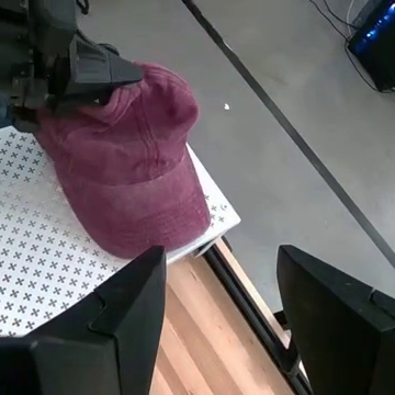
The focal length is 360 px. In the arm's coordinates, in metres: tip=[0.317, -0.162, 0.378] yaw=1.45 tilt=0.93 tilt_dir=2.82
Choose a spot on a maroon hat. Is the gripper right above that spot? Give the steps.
Maroon hat: pixel (128, 159)
Spot straight below the gripper: (130, 358)
Gap right in the image ≈ -0.026 m
Gap up in the image ≈ 0.169 m
Image right, in the arm's axes = (cos(yaw), sin(yaw)) = (cos(1.45), sin(1.45)) = (0.121, 0.993)
Image up, in the arm's axes = (-sin(yaw), cos(yaw)) = (-0.993, 0.121)
Move = gap right · image right + gap up · image up = -0.026 · (0.121, 0.993) + 0.169 · (-0.993, 0.121) = (-0.171, -0.005) m
Goal = tip + move = (0.317, -0.162) + (-0.171, -0.005) = (0.146, -0.167) m
Distance to move = √((-0.171)² + (-0.005)²) = 0.171 m
Lined up (within 0.02 m)? 0.171 ≥ 0.02, so no
